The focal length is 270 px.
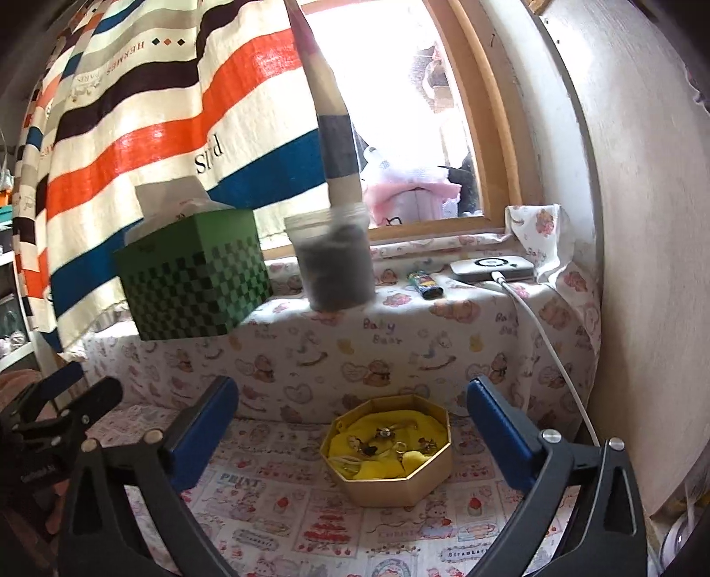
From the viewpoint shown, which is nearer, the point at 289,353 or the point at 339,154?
the point at 339,154

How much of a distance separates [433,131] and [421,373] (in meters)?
0.365

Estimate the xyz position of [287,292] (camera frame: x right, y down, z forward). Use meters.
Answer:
(-0.094, -0.010, 0.379)

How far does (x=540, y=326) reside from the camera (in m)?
0.183

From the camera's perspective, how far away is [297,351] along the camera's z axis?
283 mm

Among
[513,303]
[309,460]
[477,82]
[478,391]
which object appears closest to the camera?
[478,391]

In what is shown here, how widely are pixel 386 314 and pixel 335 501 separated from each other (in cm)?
18.3

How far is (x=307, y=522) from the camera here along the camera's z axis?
0.571 ft

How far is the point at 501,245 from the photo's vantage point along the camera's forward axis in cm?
32.4

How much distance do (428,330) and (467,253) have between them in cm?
14.6

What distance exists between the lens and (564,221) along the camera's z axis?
223 millimetres

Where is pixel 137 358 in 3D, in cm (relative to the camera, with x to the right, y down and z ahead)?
(-35.7, 9.8, 33.7)

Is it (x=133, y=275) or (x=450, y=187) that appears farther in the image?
(x=450, y=187)

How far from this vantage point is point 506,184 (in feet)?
1.089

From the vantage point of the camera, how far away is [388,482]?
16.8cm

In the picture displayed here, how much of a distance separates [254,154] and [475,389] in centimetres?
32.1

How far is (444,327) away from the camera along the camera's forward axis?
24.3cm

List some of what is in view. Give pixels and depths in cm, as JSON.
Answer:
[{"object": "striped curtain", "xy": [155, 124], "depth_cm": 27.0}, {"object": "green checkered tissue box", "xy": [195, 284], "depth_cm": 24.9}, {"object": "gold octagonal box", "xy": [395, 484], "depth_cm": 16.7}, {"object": "lighter", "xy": [425, 284], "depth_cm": 27.7}]
